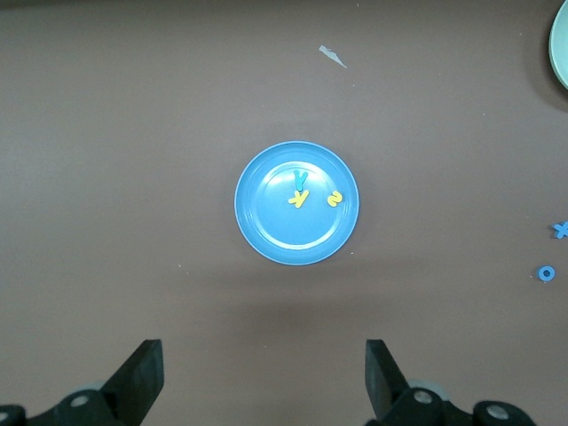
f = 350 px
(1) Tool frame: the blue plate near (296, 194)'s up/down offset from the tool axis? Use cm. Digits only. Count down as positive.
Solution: -6.3
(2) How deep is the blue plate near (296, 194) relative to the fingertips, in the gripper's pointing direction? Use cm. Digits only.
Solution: 40.0
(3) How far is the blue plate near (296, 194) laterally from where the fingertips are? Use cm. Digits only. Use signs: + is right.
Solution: 2.6
